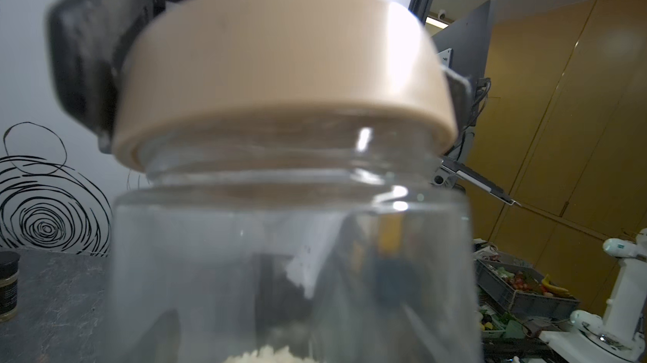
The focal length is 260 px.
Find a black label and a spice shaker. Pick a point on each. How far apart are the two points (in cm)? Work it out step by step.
Black label: at (1, 298), depth ≈ 42.0 cm
Spice shaker: at (1, 263), depth ≈ 40.9 cm
Difference across the image ≈ 6.0 cm
Depth difference = 42.0 - 40.9 = 1.1 cm
Distance = √(difference across the image² + depth difference²) = √(6.0² + 1.1²) = 6.1 cm
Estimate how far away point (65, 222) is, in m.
0.643
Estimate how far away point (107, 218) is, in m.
0.659
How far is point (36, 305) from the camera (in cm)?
47.2
